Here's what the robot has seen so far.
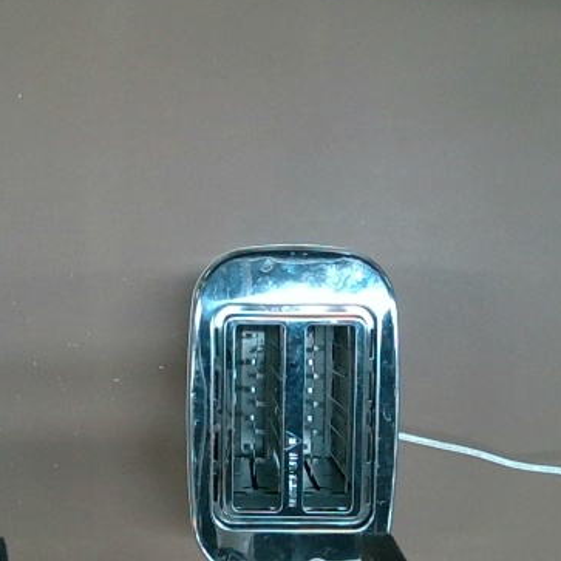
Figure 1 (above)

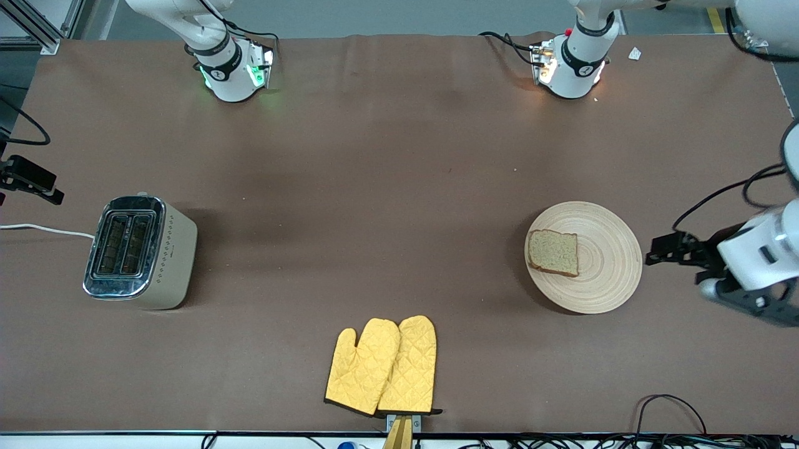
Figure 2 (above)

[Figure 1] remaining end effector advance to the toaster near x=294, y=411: 27.4 cm.
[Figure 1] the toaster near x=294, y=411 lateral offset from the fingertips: Right: 6.5 cm.
